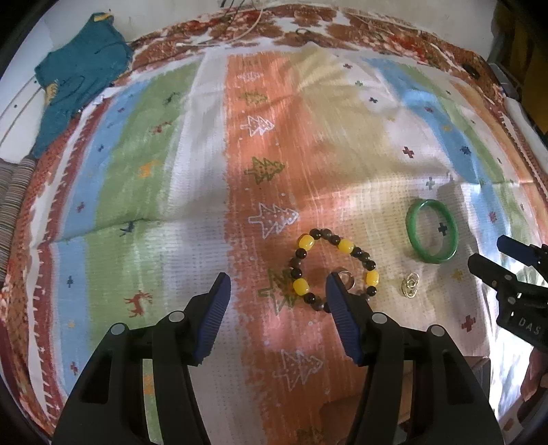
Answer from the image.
> I'm trying to tell which is farther from the camera, point (422, 298) or point (402, 87).
Point (402, 87).
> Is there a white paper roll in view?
No.
> Point to the striped cloth. (Use "missing" if it's out of view.)
(164, 239)
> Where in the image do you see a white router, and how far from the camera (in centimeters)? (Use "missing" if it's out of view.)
missing
